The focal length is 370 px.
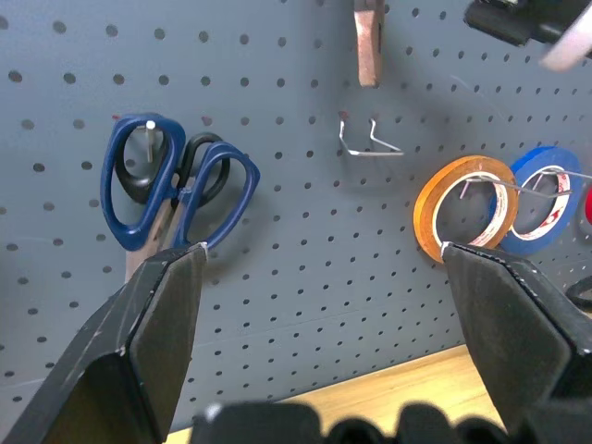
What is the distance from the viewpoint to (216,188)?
9.13 inches

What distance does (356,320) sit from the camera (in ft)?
1.184

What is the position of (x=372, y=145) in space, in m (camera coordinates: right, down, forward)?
(0.058, -0.060, 0.280)

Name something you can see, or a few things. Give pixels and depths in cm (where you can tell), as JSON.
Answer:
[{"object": "yellow tape roll", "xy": [462, 208], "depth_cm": 34.3}, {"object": "bare wire hook", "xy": [372, 154]}, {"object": "blue-handled scissors", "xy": [171, 180], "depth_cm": 20.7}]

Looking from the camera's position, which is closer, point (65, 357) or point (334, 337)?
point (65, 357)

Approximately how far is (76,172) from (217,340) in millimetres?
171

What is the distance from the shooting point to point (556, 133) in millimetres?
347

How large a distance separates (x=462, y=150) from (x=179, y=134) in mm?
238

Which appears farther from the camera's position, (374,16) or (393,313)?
(393,313)

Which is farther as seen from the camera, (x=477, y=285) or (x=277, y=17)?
(x=277, y=17)

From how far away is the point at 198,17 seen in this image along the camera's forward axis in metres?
0.205

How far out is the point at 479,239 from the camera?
0.351 meters

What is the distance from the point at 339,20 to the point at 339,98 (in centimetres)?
4.8

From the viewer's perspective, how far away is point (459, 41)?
27.0 centimetres

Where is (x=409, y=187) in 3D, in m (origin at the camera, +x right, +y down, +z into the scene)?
(0.096, -0.032, 0.311)

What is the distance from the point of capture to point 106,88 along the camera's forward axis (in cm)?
20.4

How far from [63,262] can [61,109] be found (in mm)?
97

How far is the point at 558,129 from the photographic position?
0.346 metres
